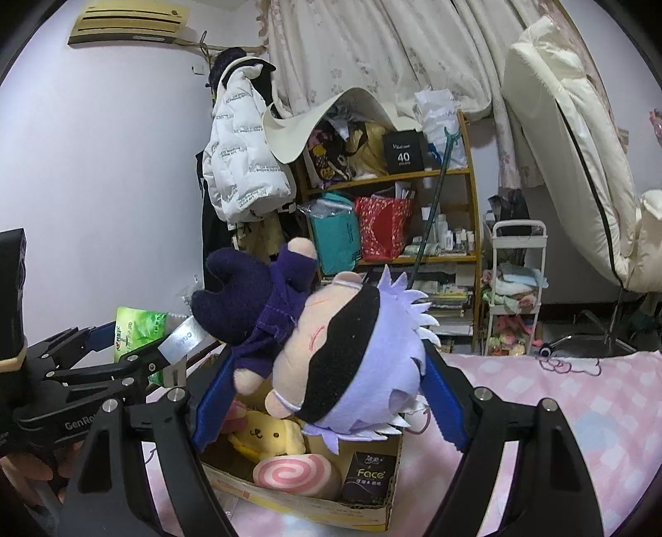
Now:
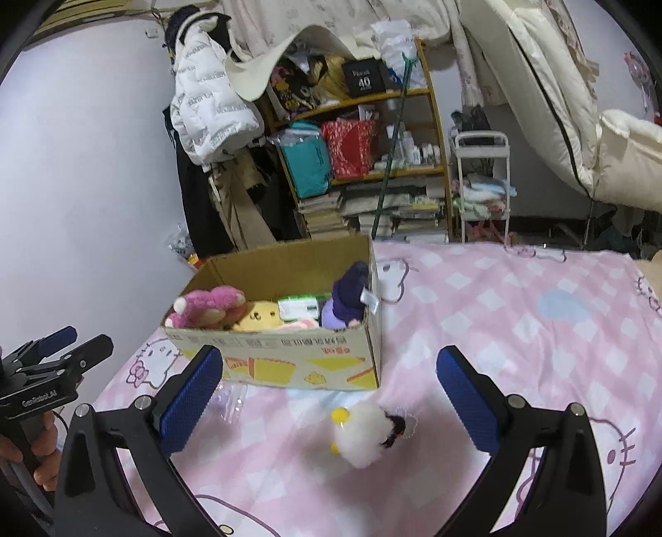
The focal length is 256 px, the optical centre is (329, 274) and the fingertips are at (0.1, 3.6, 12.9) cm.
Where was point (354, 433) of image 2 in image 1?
out of view
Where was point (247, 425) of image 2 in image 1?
out of view
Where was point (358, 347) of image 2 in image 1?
[374, 516]
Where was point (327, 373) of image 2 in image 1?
[331, 520]
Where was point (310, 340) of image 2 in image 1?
[319, 506]
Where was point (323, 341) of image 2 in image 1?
[334, 509]
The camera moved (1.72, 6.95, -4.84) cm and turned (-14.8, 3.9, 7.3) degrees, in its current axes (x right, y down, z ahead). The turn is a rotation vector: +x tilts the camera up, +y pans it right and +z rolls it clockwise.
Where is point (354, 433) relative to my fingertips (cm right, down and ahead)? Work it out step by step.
In image 1: out of view, so can't triangulate
Estimated depth: about 17.8 cm
Right of the camera: about 2.0 cm
Down from the camera: about 12.9 cm
From the fingertips = (right, down, depth) - fingertips = (2.0, 12.9, 17.8) - (0.1, 3.6, 12.9) = (1.9, 9.3, 4.9) cm
Between the fingers? no
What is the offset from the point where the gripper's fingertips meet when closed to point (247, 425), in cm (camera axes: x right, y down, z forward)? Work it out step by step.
In image 1: out of view, so can't triangulate
Estimated depth: about 24.8 cm
Right of the camera: about -9.6 cm
Down from the camera: about 17.6 cm
From the fingertips = (right, down, depth) - fingertips = (-9.6, 17.6, 24.8) - (0.1, 3.6, 12.9) = (-9.7, 14.0, 11.9) cm
Between the fingers? no
